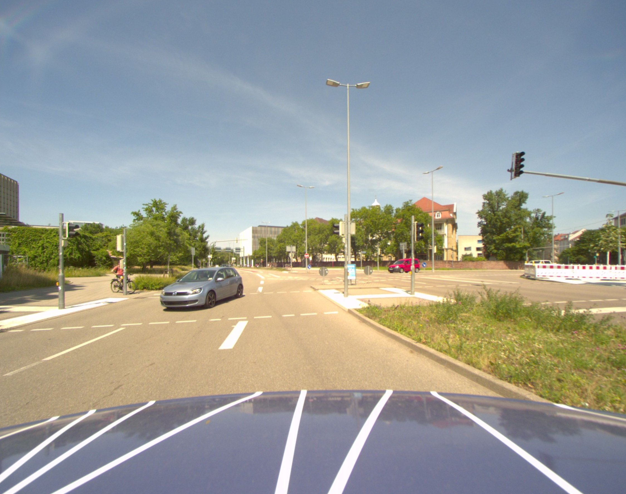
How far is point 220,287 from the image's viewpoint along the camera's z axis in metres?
9.65

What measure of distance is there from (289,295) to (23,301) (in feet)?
38.9

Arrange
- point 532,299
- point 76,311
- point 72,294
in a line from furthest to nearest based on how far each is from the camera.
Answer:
1. point 72,294
2. point 532,299
3. point 76,311

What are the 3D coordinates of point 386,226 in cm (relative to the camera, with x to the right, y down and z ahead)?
(2041, -550, 7227)

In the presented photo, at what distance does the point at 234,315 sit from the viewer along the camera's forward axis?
26.6 feet

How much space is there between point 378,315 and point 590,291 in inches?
527

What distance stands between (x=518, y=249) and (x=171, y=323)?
87.4 m

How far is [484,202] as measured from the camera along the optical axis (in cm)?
7817

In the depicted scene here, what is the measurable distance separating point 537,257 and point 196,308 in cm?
9802

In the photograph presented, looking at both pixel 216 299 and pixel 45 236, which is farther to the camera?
pixel 45 236

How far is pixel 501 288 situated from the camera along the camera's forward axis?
14306mm

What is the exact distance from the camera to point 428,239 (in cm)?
6961

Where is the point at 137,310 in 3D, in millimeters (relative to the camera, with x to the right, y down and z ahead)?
(-6728, 2468, 9296)

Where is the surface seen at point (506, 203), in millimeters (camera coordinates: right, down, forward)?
(54937, -12117, 75087)

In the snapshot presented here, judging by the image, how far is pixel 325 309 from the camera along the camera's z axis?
884cm

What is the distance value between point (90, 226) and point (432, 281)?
309 ft

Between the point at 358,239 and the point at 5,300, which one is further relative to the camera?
the point at 358,239

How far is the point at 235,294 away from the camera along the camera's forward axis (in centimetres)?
1099

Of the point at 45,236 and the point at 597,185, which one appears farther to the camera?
the point at 45,236

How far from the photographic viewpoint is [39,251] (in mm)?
30153

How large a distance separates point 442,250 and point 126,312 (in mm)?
73407

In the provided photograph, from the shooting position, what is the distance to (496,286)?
15.4 metres

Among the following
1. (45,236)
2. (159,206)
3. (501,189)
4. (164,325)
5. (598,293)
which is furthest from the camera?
(501,189)
